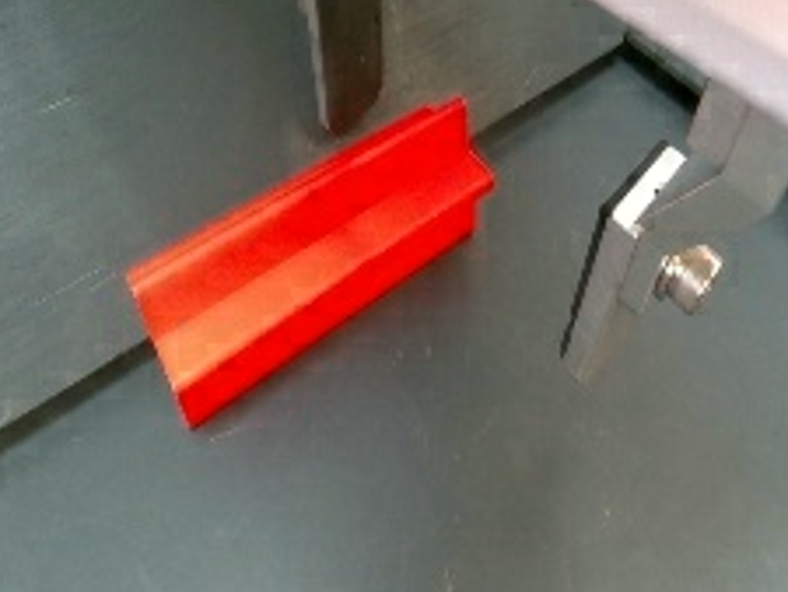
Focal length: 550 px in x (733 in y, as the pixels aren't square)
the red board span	10.1 centimetres.
